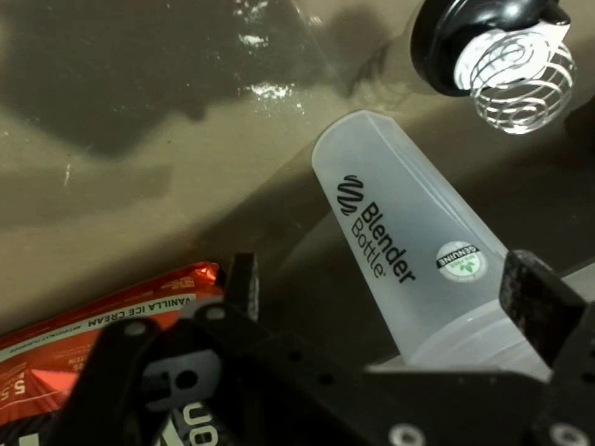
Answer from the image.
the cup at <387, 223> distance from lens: 267 mm
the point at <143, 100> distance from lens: 260 mm
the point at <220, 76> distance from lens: 266 mm
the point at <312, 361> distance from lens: 90 mm
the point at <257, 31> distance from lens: 254 mm
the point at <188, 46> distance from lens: 246 mm
